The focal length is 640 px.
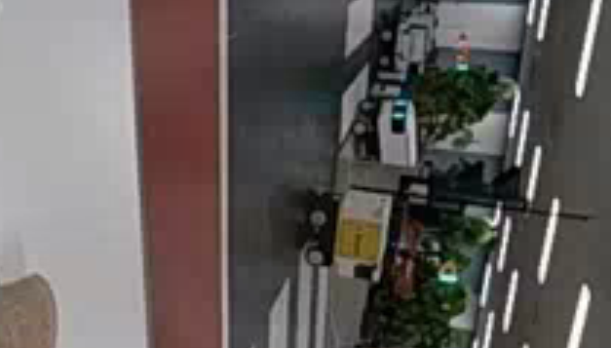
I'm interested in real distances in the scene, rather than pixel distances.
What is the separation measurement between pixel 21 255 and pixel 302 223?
5177 millimetres

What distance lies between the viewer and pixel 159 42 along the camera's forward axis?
2.500 metres

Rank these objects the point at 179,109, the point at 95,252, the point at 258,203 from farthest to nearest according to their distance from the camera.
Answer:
1. the point at 258,203
2. the point at 179,109
3. the point at 95,252

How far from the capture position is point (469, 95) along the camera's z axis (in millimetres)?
9310

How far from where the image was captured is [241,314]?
402.3cm

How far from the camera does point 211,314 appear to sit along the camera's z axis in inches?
139.92

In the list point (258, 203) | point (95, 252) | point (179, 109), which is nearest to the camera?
point (95, 252)

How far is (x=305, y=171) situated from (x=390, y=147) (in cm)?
217.5

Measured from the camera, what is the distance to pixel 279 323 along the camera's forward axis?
505.3cm

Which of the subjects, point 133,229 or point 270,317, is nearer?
point 133,229

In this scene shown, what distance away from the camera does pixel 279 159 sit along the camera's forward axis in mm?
4506

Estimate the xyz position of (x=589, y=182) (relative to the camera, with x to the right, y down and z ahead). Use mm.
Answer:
(3126, 101, 7323)

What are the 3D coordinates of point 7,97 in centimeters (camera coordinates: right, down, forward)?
(-17.4, -4.4, 35.4)

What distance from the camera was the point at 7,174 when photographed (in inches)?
14.27

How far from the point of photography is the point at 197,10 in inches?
111.09

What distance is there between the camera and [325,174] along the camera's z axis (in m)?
6.335

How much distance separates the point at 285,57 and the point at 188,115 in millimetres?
1605

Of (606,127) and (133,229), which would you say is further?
(606,127)

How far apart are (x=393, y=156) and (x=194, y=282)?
14.562 ft

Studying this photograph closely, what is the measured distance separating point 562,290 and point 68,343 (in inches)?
321.61

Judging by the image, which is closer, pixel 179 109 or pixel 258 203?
pixel 179 109

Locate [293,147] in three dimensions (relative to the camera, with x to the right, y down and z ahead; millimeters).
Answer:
(-104, -202, 4920)

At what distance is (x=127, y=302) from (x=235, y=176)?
10.052 feet
